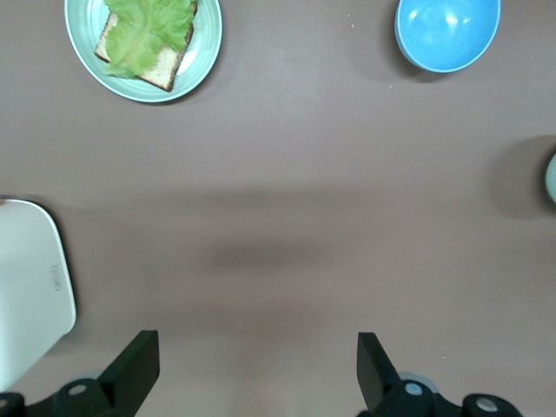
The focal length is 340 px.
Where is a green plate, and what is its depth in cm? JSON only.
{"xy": [205, 52], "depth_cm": 45.9}
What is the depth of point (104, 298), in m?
0.551
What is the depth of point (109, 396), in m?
0.110
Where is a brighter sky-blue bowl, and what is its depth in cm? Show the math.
Position in the image: (447, 33)
Opposite edges: (395, 36), (493, 36)
Size in pixels = 493 − 395 = 98 px
True size ≈ 12.6 cm
Depth = focal length × true size ÷ size in pixels = 340 × 12.6 ÷ 98 = 43.7 cm
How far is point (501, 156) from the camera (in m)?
0.523
